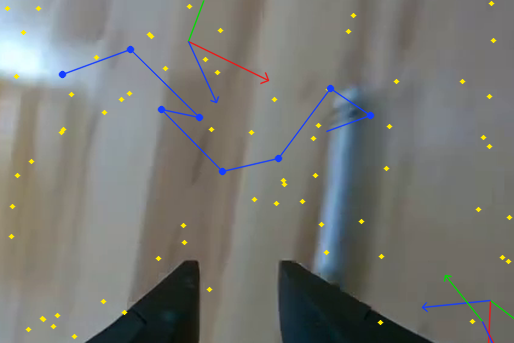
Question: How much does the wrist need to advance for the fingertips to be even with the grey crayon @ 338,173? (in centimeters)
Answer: 4.0

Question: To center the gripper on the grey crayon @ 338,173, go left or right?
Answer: right

